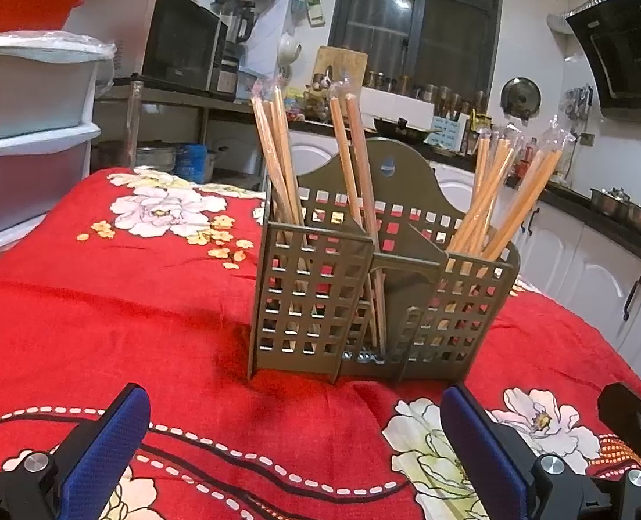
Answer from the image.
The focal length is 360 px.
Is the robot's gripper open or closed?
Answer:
The gripper is open.
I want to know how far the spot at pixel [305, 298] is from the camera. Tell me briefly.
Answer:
Estimated at 21.6 cm.
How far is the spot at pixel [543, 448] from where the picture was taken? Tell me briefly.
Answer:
20.2 cm or so.
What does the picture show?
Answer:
A slotted holder with bundles of chopsticks stands on a red floral cloth in a kitchen, with two gripper fingers at the bottom edge.
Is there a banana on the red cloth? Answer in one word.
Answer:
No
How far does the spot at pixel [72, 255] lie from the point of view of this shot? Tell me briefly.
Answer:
31.3 cm or so.
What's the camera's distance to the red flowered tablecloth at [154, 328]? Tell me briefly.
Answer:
24.4 cm, roughly.
